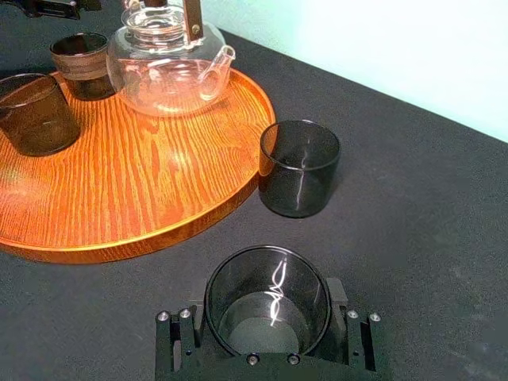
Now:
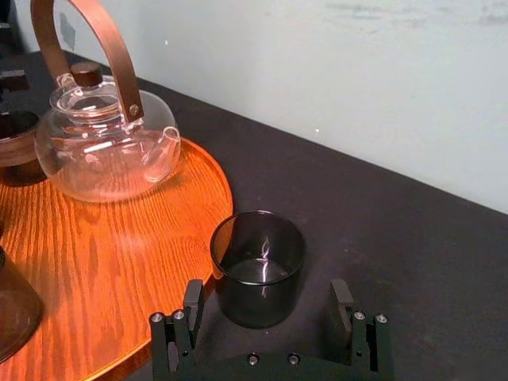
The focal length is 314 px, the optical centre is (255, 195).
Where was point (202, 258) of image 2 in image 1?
[246, 163]
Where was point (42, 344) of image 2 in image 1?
[120, 212]
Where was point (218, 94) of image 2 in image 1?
[264, 32]
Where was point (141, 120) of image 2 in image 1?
[200, 41]
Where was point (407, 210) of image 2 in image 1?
[436, 142]
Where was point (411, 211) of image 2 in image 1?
[440, 143]
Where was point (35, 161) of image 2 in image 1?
[104, 77]
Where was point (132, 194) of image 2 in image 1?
[186, 110]
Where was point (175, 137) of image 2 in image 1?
[229, 55]
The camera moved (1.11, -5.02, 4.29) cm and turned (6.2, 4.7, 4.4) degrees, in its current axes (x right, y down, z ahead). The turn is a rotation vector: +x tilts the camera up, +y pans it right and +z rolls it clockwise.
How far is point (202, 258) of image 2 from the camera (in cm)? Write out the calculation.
In image 1: (246, 163)
Lens distortion: small
With the camera's turn undone = (246, 163) rotated by (-6.2, -4.7, -4.4) degrees = (219, 199)
Disparity in y = 199 − 258 = -59 px
Pixels from centre = 199 − 195 = 4 px
Depth = (focal length × move down − pixels from centre × move ahead) / disparity = (314 × (-5.02) − 4 × 4.29) / (-59) = (-1576.28 − 17.16) / (-59) = -1593.44 / (-59) = 27.0 cm
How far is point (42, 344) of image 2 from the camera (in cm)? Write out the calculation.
In image 1: (120, 212)
Lens distortion: small
With the camera's turn undone = (120, 212) rotated by (-6.2, -4.7, -4.4) degrees = (89, 260)
Disparity in y = 260 − 344 = -84 px
Pixels from centre = 260 − 195 = 65 px
Depth = (focal length × move down − pixels from centre × move ahead) / disparity = (314 × (-5.02) − 65 × 4.29) / (-84) = (-1576.28 − 278.85) / (-84) = -1855.13 / (-84) = 22.1 cm
